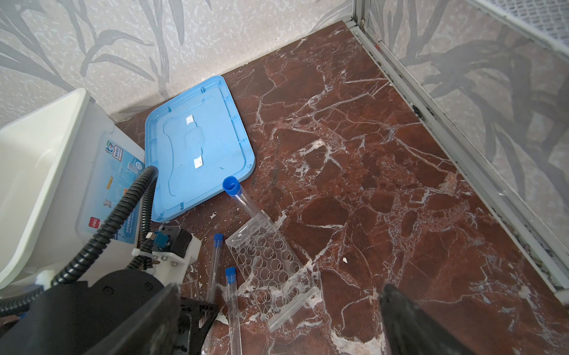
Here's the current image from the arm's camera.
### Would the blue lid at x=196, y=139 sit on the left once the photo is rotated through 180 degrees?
No

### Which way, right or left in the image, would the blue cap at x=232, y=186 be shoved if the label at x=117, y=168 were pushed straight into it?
Right

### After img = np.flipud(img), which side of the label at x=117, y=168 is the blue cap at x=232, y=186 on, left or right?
Right

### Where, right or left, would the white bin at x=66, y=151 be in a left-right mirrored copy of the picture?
Right

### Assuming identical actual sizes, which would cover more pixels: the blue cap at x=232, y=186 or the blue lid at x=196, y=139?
The blue cap

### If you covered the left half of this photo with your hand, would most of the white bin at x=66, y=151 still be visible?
No

